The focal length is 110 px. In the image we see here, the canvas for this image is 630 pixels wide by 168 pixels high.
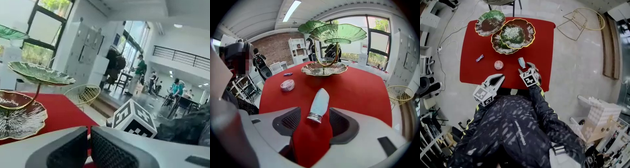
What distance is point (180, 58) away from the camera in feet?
14.248

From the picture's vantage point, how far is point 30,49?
87.04 inches

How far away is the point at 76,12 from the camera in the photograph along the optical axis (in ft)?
7.916

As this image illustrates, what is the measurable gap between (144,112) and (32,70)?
0.348 meters

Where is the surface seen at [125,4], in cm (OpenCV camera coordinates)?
(65.3, -223.1, 259.7)

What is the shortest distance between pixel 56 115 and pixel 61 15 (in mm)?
2986

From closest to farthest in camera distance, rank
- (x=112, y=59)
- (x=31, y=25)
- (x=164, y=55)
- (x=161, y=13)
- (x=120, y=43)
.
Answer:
(x=31, y=25) → (x=161, y=13) → (x=112, y=59) → (x=120, y=43) → (x=164, y=55)

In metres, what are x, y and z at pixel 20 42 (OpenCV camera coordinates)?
(-1.566, -0.759, 1.539)

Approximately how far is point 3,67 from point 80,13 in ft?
7.530

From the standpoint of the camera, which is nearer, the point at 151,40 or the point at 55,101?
the point at 55,101

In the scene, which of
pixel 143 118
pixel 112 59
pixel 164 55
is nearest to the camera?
pixel 143 118

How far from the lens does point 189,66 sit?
414.3cm

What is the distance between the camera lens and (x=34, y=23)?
6.602 ft

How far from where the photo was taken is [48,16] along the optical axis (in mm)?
2195

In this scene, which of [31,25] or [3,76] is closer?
[3,76]

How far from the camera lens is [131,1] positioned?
2.393 meters

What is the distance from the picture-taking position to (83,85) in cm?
293.3

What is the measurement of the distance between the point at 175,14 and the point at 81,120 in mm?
2987

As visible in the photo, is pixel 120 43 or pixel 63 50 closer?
pixel 63 50

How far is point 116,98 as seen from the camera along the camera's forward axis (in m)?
3.357

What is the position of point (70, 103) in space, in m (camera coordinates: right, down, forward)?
(-0.197, 0.115, 0.593)

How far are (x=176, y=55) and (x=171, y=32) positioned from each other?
114.3cm

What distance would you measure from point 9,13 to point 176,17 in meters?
3.825
